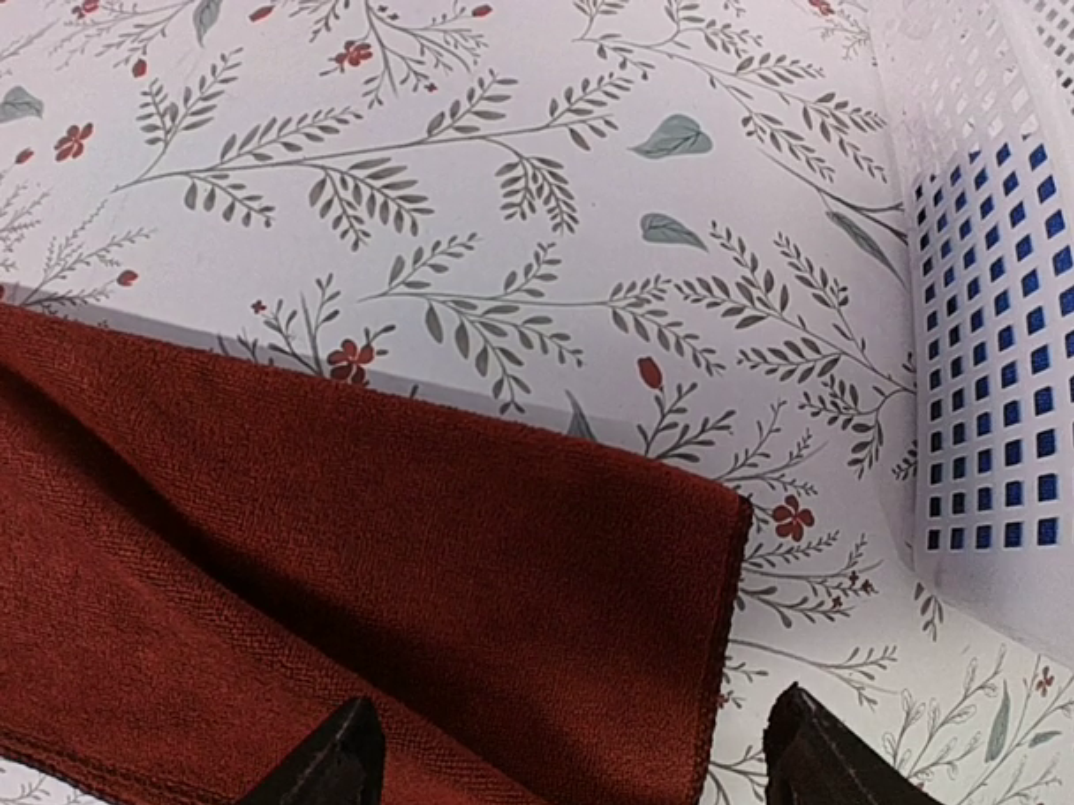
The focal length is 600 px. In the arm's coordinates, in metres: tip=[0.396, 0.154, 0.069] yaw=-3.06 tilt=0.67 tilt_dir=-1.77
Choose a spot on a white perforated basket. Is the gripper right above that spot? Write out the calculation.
White perforated basket: at (1007, 89)
Spot straight below the gripper: (530, 665)
Gap right in the image ~ 0.123 m
Gap up in the image ~ 0.145 m
Image right, in the arm's axes = (cos(yaw), sin(yaw)) = (cos(-3.06), sin(-3.06)) = (-0.997, -0.082)
Image up, in the arm's axes = (-sin(yaw), cos(yaw)) = (0.082, -0.997)
Move = gap right * image right + gap up * image up = 0.123 * (-0.997, -0.082) + 0.145 * (0.082, -0.997) = (-0.111, -0.155) m
New position = tip + move = (0.396, 0.154) + (-0.111, -0.155) = (0.285, -0.001) m
Length of the move = sqrt((-0.111)**2 + (-0.155)**2) = 0.191 m
Lined up (within 0.02 m)? 0.191 >= 0.02, so no
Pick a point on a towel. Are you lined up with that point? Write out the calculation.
Towel: at (244, 546)
Spot straight below the gripper: (530, 665)
Gap right in the image ~ -0.073 m
Gap up in the image ~ 0.029 m
Image right, in the arm's axes = (cos(yaw), sin(yaw)) = (cos(-3.06), sin(-3.06)) = (-0.997, -0.082)
Image up, in the arm's axes = (-sin(yaw), cos(yaw)) = (0.082, -0.997)
Move = gap right * image right + gap up * image up = -0.073 * (-0.997, -0.082) + 0.029 * (0.082, -0.997) = (0.075, -0.023) m
New position = tip + move = (0.396, 0.154) + (0.075, -0.023) = (0.471, 0.131) m
Length of the move = sqrt(0.075**2 + (-0.023)**2) = 0.078 m
Lined up (within 0.02 m)? 0.078 >= 0.02, so no
